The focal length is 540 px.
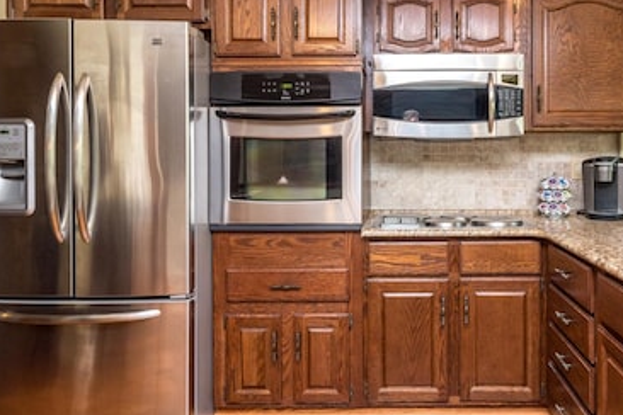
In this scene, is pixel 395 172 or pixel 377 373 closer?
pixel 377 373

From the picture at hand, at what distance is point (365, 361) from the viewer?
2653 mm

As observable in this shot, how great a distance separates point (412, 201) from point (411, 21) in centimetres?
104

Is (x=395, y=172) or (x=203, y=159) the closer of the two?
(x=203, y=159)

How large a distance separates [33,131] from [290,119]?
3.41ft

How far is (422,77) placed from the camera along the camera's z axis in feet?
8.89

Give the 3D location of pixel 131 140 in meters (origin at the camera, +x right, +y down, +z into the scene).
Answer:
(-0.73, -0.29, 2.40)

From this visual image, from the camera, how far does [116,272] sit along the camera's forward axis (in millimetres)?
2458

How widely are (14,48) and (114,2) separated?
51cm

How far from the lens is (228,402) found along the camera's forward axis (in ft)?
9.00

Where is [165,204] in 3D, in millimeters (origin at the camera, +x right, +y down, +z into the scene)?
(-591, -19, 2417)

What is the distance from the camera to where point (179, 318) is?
97.4 inches

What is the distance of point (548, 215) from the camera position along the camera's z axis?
2.90 meters

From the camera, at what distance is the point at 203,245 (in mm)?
2599

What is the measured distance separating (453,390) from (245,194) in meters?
1.36

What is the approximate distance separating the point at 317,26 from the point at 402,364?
1668mm

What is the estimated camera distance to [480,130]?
2.70 meters

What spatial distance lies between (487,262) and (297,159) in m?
1.03

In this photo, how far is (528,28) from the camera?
265cm

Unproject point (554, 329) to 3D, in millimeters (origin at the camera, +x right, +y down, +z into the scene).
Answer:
(1078, 543, 2314)
